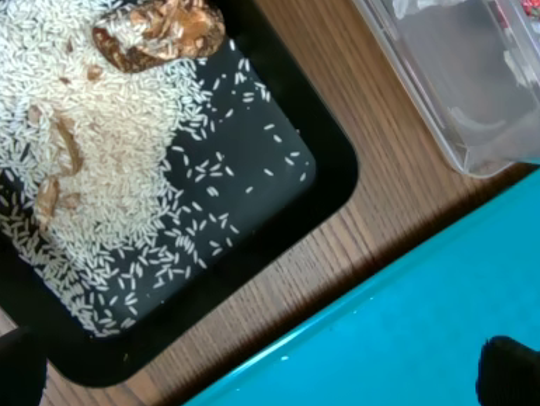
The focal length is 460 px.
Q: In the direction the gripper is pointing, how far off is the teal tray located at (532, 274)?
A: Approximately 7 in
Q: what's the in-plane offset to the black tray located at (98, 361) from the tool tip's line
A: Left 3 in, then down 5 in
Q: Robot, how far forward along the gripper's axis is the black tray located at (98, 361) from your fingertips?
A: Approximately 4 in
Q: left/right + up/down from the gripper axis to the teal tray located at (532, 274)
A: Right 7 in, then down 5 in
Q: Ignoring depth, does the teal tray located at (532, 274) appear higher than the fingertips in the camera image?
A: Yes
